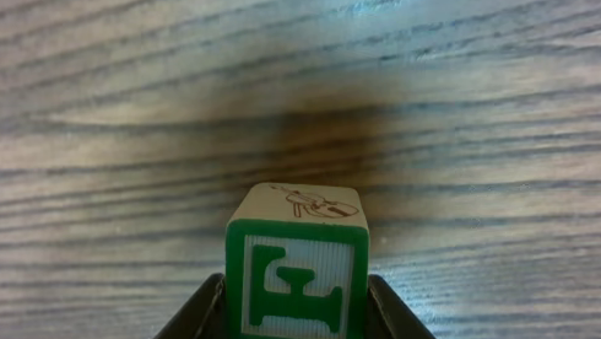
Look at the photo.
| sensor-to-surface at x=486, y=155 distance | 107 mm |
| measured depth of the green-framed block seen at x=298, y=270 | 82 mm |
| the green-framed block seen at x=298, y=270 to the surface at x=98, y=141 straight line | 71 mm |
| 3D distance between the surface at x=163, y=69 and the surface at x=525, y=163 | 101 mm |
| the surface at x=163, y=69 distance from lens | 107 mm |
